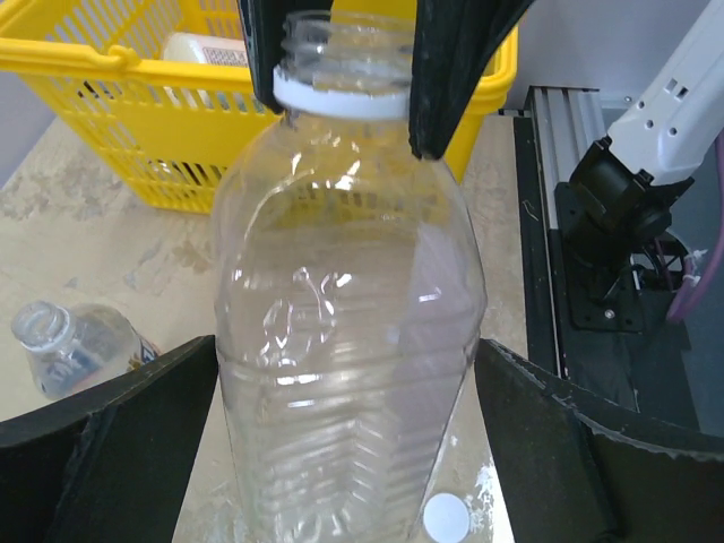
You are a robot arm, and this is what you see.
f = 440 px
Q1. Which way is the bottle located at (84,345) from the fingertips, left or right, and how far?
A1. Roughly 18.1cm left for the bottle located at (84,345).

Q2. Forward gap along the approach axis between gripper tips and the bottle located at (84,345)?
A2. I'd say 7.9cm.

